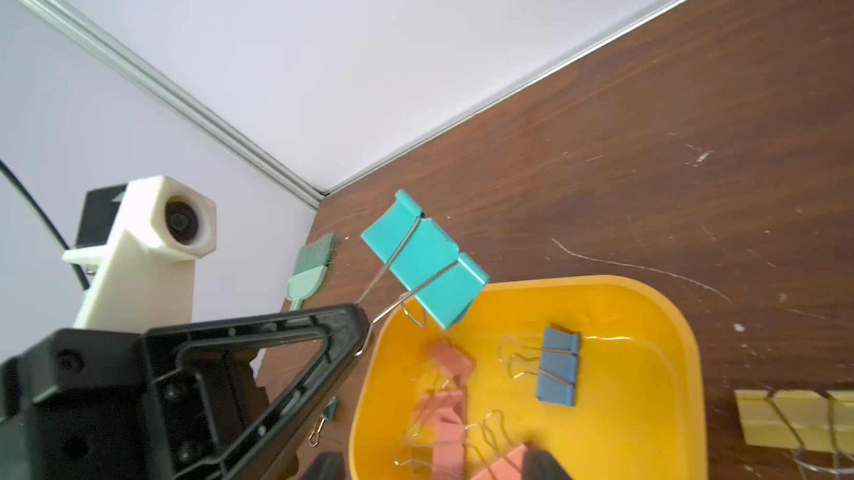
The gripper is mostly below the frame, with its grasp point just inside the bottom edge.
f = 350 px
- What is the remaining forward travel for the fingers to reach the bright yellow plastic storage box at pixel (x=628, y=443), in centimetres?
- 9.5 centimetres
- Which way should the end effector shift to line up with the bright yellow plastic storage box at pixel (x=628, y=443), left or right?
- Right
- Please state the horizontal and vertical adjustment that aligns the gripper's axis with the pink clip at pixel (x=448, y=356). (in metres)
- Right 0.031 metres and down 0.132 metres
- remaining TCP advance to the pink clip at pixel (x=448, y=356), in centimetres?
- 21.0 centimetres
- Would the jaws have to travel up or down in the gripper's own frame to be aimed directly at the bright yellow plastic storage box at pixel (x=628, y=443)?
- Down
